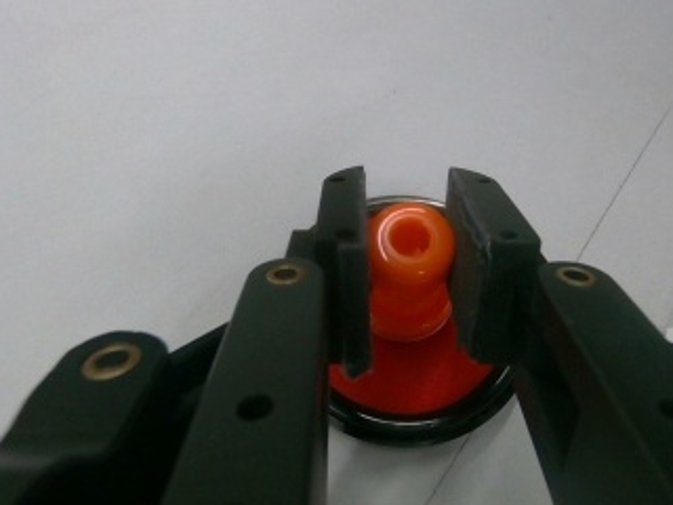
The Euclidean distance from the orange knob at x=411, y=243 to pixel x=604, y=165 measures 10 cm.
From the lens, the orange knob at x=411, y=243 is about 10 cm away.
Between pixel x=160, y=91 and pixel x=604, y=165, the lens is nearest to pixel x=604, y=165.
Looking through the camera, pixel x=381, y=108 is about 17 cm away.
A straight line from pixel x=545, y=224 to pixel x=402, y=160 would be 5 cm long.
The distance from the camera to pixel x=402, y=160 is 16 cm.
